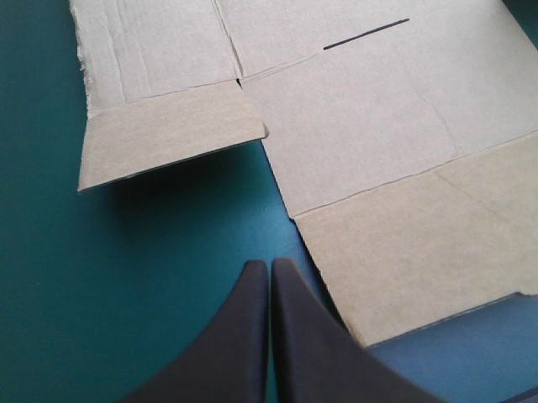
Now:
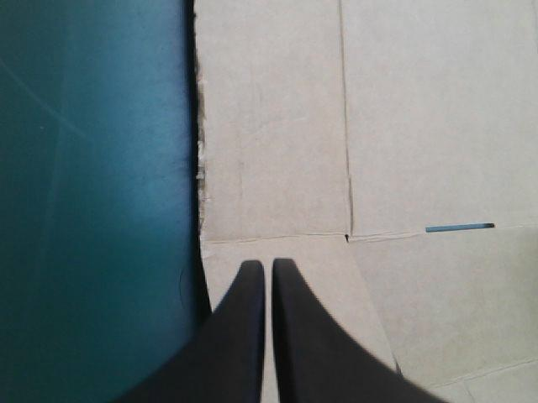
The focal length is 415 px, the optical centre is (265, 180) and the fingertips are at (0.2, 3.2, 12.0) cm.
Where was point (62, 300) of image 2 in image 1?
out of view
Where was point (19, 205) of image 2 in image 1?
out of view
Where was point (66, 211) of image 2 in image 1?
out of view
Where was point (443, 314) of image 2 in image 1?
[372, 112]
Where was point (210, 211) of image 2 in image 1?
[93, 88]
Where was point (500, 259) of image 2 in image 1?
[432, 44]
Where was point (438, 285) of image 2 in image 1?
[356, 88]
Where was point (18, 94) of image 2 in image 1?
out of view
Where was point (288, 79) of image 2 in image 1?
out of view
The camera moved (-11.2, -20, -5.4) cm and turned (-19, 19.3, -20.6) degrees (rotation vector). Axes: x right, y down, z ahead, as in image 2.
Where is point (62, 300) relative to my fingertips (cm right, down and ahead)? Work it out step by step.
Same point in image 1: out of view, so can't triangulate
Depth ~ 21.2 cm
Right of the camera ~ -10.2 cm
Down from the camera ~ 6.1 cm
From the fingertips = (right, down, depth) - fingertips = (-10.2, 6.1, 21.2) - (0.2, 3.2, 12.0) = (-10.4, 2.9, 9.2) cm
Between the fingers? no
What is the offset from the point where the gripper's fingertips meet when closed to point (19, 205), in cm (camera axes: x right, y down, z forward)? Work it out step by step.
Same point in image 1: out of view, so can't triangulate
Depth ~ 20.9 cm
Right of the camera ~ -12.2 cm
Down from the camera ~ 1.2 cm
From the fingertips = (right, down, depth) - fingertips = (-12.2, 1.2, 20.9) - (0.2, 3.2, 12.0) = (-12.4, -2.0, 8.9) cm
Between the fingers? no
